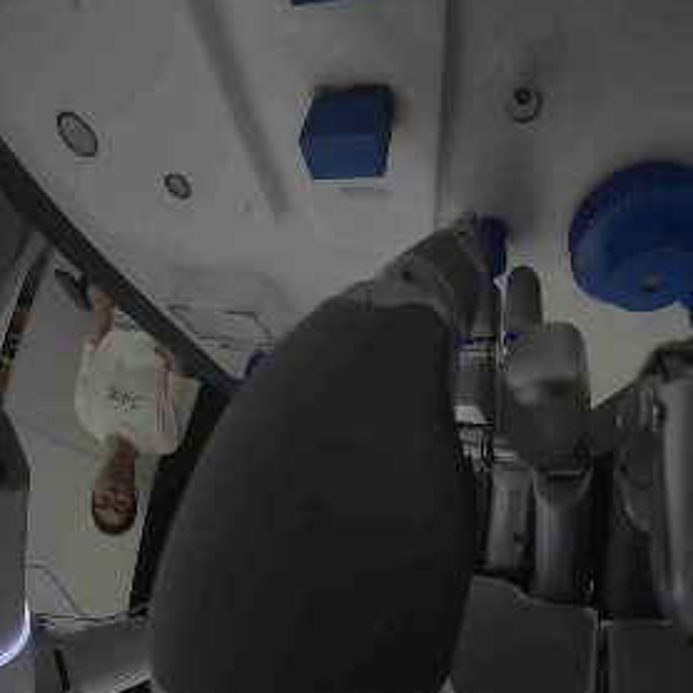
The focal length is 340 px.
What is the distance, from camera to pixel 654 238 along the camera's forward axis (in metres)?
0.076

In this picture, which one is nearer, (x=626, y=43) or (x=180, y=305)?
(x=626, y=43)

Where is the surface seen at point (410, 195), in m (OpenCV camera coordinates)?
(0.021, -0.043, 0.112)

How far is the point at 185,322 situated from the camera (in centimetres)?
22.4

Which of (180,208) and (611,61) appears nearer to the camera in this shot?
(611,61)

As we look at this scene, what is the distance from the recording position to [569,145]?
83 millimetres

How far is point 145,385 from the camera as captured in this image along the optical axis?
3.633 feet

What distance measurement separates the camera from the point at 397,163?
0.337 ft

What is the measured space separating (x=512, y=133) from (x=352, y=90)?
5.0 cm

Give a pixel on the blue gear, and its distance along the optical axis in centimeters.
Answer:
[651,230], 7.7 centimeters

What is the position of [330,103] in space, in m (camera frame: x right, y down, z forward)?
(-0.007, -0.054, 0.086)

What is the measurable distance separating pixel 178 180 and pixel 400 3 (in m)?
0.106

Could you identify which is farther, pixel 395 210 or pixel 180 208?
pixel 180 208

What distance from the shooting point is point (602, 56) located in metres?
0.059

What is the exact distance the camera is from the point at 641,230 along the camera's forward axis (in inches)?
3.11

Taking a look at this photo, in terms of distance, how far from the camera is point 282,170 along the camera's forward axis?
0.421 feet

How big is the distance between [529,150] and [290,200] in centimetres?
9.6

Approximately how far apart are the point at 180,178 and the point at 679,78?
0.577 ft
